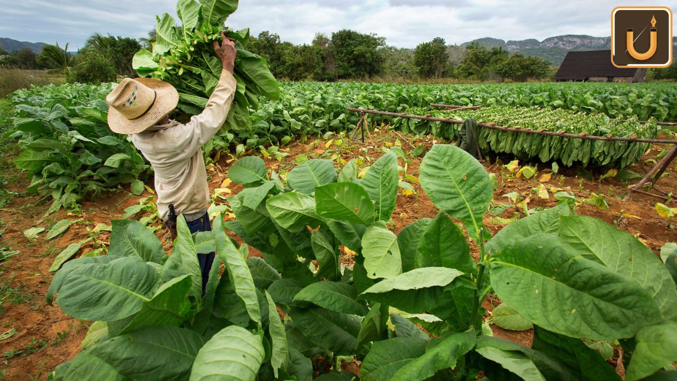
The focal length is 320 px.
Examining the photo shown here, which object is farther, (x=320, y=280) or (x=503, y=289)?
(x=320, y=280)

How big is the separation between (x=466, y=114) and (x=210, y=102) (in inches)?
267

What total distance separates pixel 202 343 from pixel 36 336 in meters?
3.02

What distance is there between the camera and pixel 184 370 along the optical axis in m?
0.71

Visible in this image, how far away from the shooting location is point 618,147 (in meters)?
5.47

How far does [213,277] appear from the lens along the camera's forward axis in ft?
2.73

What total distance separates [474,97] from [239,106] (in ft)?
36.2

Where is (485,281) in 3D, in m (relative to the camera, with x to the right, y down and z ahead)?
(0.38, 0.24, 0.84)

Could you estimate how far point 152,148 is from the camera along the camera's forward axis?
2.46m

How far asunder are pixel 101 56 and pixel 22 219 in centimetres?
3327

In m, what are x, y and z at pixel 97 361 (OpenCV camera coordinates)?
(-0.53, 0.37, 0.70)

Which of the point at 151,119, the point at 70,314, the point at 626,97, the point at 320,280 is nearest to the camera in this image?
the point at 70,314

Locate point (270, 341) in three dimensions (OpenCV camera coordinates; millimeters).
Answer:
(-176, 386, 823)

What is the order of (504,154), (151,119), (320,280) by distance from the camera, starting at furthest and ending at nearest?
(504,154)
(151,119)
(320,280)

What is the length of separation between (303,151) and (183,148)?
189 inches

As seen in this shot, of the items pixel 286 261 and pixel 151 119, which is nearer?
pixel 286 261

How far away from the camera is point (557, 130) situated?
19.4 ft

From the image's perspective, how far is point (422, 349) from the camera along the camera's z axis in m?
0.92

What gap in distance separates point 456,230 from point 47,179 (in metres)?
6.22

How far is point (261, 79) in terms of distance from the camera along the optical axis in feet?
8.46

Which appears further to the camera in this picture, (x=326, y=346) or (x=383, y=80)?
(x=383, y=80)

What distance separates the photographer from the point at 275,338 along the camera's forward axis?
740mm

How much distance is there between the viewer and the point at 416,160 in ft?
21.6
